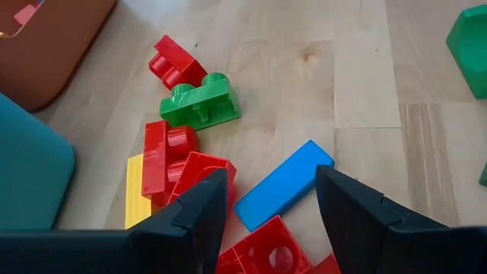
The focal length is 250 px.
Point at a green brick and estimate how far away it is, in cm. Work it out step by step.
Position in the image: (202, 106)
Opposite edges: (161, 115), (234, 92)
Apparent span = sqrt((234 - 161)**2 + (115 - 92)**2) = 77 px
True span ~ 6.5 cm
Distance = focal length * true span / apparent span = 250 * 6.5 / 77 = 21.1 cm
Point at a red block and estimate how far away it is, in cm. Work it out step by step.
Position in the image: (175, 67)
Opposite edges: (162, 80), (188, 54)
Apparent span = sqrt((188 - 162)**2 + (80 - 54)**2) = 37 px
True span ~ 3.6 cm
Distance = focal length * true span / apparent span = 250 * 3.6 / 37 = 24.3 cm
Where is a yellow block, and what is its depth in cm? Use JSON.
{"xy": [138, 202], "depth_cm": 19.5}
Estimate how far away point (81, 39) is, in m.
0.331
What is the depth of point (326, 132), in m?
0.193
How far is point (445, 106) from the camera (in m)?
0.176
